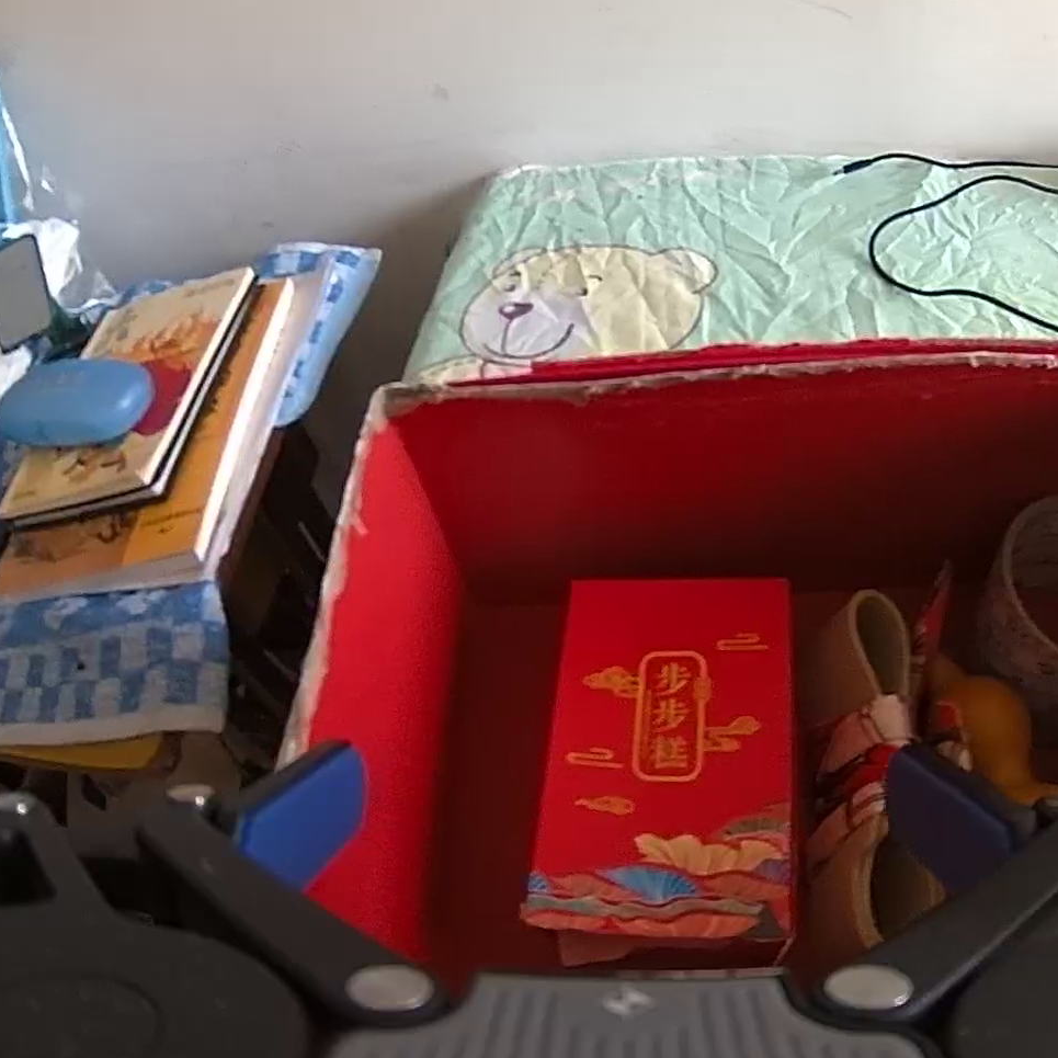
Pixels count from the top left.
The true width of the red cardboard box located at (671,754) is 0.079 metres.
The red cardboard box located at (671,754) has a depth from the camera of 0.259 metres.
